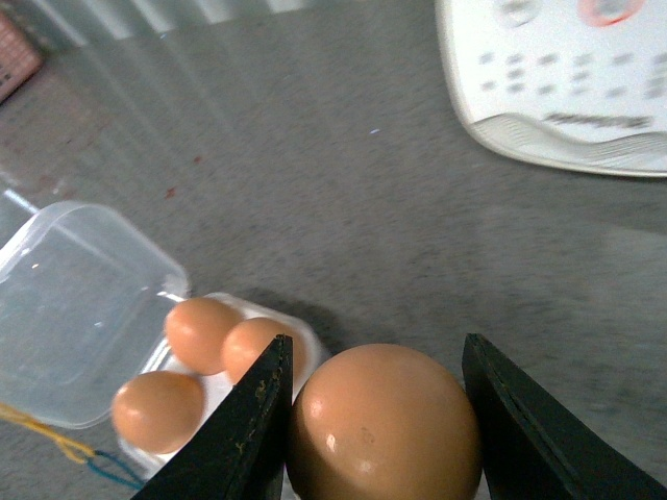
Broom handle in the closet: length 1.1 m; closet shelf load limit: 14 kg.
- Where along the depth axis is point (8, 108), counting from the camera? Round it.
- 88 centimeters.
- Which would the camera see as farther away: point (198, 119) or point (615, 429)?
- Point (198, 119).
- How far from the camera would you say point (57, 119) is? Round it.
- 71 centimeters.
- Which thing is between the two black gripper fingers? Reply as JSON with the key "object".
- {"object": "egg"}
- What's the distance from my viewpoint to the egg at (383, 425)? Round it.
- 8 centimeters.
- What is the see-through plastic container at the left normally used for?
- Storing food or small items
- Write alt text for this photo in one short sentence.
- A black gripper holds a brown egg near an open container with more eggs.
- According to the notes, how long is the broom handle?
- 1.1 m
